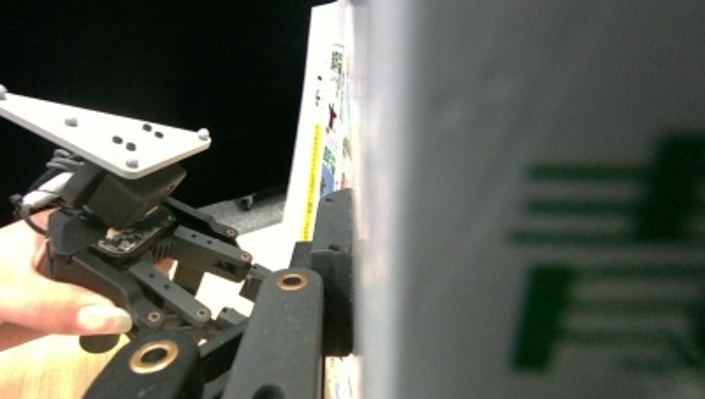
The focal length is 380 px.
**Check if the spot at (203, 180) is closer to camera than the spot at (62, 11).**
No

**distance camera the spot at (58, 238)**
About 179 millimeters

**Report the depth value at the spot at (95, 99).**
About 1023 millimeters

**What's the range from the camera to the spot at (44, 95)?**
About 960 millimeters

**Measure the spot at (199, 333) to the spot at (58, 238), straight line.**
About 80 millimeters

